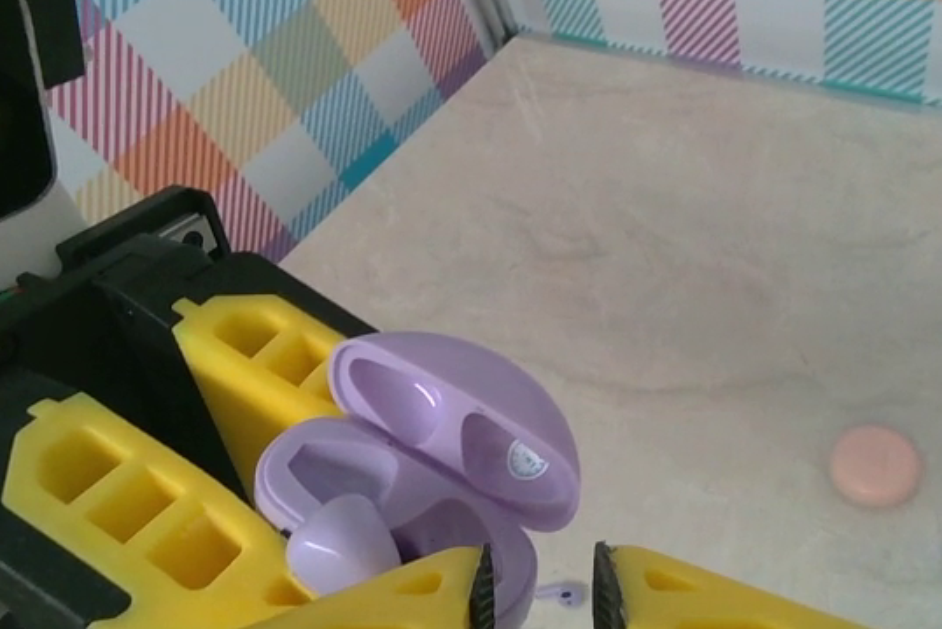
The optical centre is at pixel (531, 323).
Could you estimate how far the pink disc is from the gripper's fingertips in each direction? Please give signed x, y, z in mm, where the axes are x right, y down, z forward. (200, 46, 306)
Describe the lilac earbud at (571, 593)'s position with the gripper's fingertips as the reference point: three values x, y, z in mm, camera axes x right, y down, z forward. (24, 132, 332)
